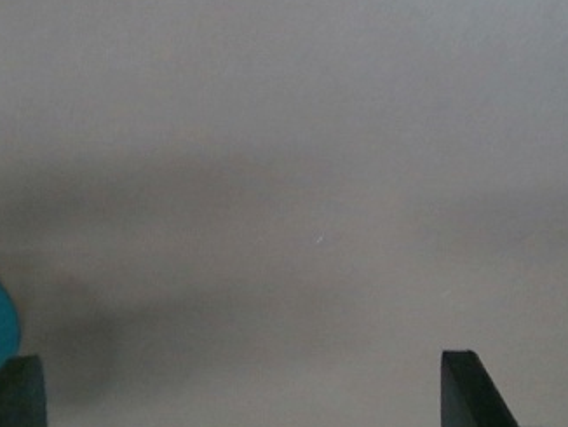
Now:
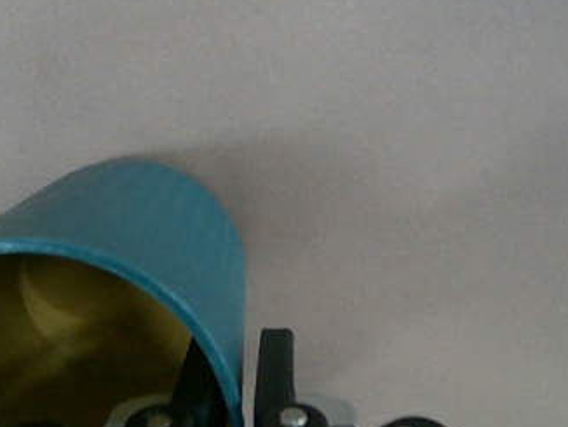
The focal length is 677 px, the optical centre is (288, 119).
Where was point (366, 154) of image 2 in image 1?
[107, 284]
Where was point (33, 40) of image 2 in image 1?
out of view
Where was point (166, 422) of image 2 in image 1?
on the gripper
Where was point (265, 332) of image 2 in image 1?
on the gripper
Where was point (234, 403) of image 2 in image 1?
on the gripper
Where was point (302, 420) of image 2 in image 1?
on the gripper
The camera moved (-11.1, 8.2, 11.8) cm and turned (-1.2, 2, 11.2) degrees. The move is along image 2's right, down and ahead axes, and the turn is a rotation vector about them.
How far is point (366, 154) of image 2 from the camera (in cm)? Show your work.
Match in image 1: (107, 284)
Lens distortion: small
Without the rotation = (107, 284) rotated by (1.2, -2, -11.2) degrees = (117, 305)
Shift in x = 117 - 366 = -249 px
Pixels from centre = 117 - 288 = -171 px
Depth = (focal length * move right - pixels from centre * move ahead) / shift = (677 * (-11.1) - (-171) * 11.8) / (-249) = (-7514.7 - (-2017.8)) / (-249) = -5496.9 / (-249) = 22.1 cm
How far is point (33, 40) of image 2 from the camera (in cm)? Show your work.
Match in image 1: out of view, so can't triangulate
Depth: about 21.0 cm
